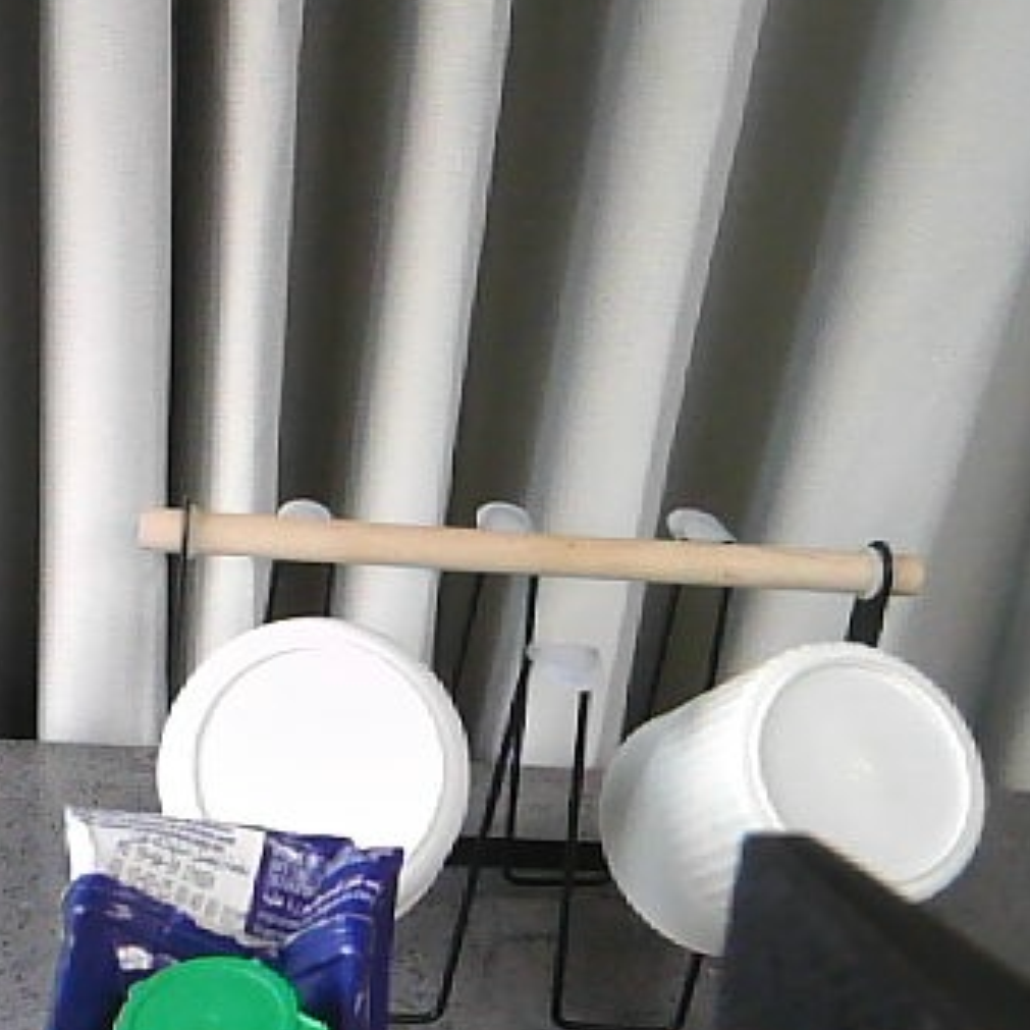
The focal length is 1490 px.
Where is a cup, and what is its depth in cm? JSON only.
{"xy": [832, 744], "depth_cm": 42.1}
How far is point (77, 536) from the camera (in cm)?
60.9
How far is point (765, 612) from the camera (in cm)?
65.1
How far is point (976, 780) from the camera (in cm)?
42.2
